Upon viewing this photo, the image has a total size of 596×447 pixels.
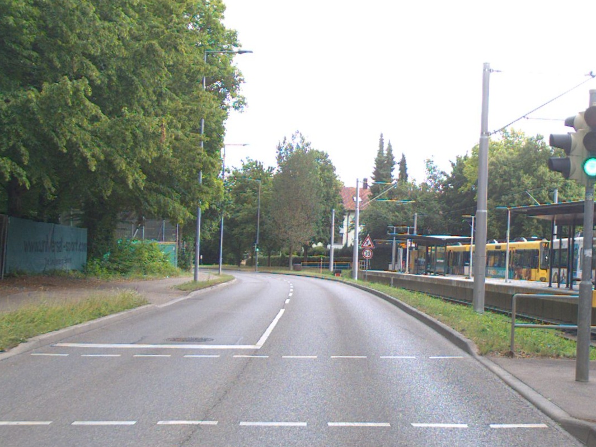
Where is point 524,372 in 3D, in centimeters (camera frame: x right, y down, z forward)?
(291, 184, 1141)

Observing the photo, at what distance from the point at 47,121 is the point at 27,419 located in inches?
492

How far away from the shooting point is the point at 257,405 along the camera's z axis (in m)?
9.19

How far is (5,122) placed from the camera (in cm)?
1998

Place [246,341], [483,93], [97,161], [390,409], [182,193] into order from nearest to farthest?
[390,409]
[246,341]
[97,161]
[483,93]
[182,193]

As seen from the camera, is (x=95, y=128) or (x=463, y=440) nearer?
(x=463, y=440)

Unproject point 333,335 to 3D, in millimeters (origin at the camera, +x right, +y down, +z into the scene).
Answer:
(685, 2037, 17238)

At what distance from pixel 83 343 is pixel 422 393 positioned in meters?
7.35

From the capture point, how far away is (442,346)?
15.3 m

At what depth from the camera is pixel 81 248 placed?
40.1 metres

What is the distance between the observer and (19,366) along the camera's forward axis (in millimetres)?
12436

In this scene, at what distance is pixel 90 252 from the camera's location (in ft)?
140

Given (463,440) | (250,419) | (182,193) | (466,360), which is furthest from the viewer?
(182,193)

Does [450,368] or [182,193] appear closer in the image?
[450,368]

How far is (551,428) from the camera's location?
315 inches

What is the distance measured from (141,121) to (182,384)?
1193 cm

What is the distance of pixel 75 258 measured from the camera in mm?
39451

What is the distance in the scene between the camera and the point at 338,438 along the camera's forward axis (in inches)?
300

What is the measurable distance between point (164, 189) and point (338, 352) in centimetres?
1974

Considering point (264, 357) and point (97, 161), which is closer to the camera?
point (264, 357)

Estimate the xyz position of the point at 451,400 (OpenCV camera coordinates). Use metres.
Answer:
(1.65, 1.82, 9.60)

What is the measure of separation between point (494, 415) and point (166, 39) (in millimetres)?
17029

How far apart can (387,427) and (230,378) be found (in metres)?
3.55
